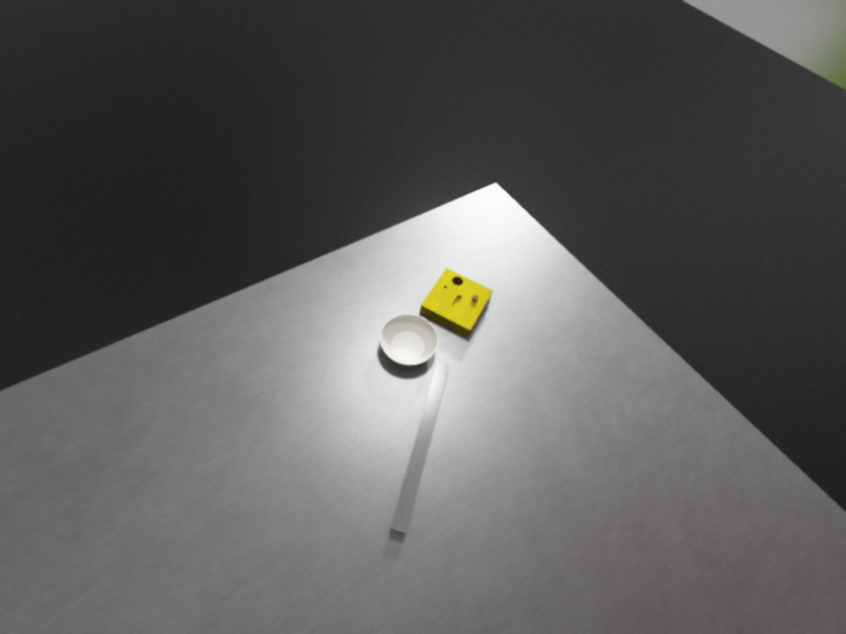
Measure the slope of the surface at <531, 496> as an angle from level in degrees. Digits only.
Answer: 0
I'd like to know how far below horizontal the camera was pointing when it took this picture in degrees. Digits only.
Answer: 56
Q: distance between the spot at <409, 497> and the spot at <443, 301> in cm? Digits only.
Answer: 32.6
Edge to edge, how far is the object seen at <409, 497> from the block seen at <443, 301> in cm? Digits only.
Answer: 7.1
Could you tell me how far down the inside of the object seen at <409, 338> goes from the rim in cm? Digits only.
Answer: 2.5
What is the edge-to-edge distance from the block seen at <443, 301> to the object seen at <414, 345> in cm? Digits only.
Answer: 2.4
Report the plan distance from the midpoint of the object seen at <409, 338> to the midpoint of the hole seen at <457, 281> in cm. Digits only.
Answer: 15.4
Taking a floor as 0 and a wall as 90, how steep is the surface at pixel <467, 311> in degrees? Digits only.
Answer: 0
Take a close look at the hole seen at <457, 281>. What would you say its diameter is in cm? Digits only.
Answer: 2.1
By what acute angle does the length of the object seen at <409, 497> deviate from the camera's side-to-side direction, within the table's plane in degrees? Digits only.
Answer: 75
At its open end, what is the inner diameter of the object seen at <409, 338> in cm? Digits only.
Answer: 9.2
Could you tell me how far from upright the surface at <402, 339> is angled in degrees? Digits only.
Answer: 89
